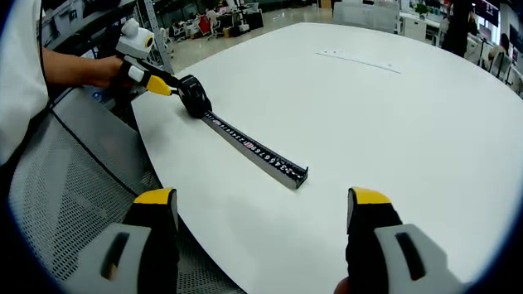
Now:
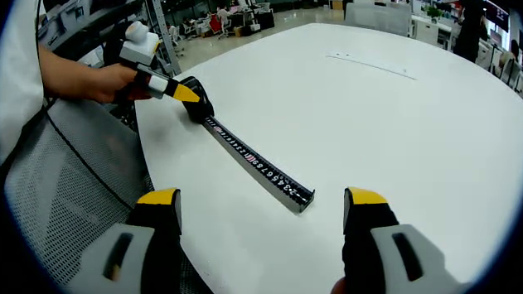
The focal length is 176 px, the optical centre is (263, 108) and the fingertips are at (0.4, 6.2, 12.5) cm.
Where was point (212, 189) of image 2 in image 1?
[215, 176]
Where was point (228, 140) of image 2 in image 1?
[227, 131]
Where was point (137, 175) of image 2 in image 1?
[140, 169]
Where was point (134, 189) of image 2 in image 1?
[139, 182]
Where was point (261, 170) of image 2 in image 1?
[259, 154]
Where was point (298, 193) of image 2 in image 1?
[293, 172]
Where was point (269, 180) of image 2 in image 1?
[267, 163]
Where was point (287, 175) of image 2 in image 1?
[283, 157]
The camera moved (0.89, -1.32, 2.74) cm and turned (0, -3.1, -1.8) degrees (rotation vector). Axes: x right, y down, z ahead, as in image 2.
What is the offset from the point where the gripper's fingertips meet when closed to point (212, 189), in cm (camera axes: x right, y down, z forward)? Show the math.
In image 1: (215, 176)
Lens distortion: too large to triangulate
Depth by eye ≈ 21.4 cm
Right of the camera ≈ -7.0 cm
Down from the camera ≈ 11.0 cm
Offset = (right, down, depth) − fingertips = (-7.0, 11.0, 21.4) − (0.4, 6.2, 12.5) = (-7.4, 4.8, 8.9) cm
Between the fingers? no
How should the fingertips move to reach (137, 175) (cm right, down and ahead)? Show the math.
In image 1: (140, 169)
Lens distortion: too large to triangulate
Depth by eye ≈ 23.9 cm
Right of the camera ≈ -22.8 cm
Down from the camera ≈ 12.0 cm
Offset = (right, down, depth) − fingertips = (-22.8, 12.0, 23.9) − (0.4, 6.2, 12.5) = (-23.2, 5.8, 11.4) cm
Between the fingers? no
